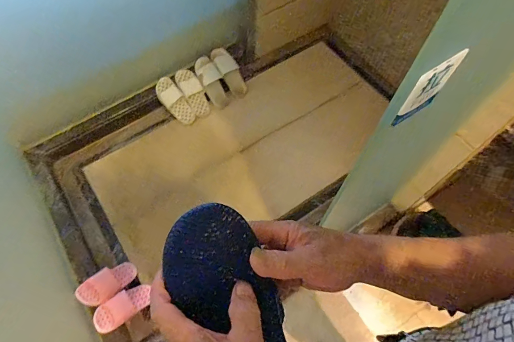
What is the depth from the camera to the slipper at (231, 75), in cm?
176.2
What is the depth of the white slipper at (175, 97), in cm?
171.2
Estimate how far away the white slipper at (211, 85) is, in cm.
173.3
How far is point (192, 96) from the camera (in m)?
1.71
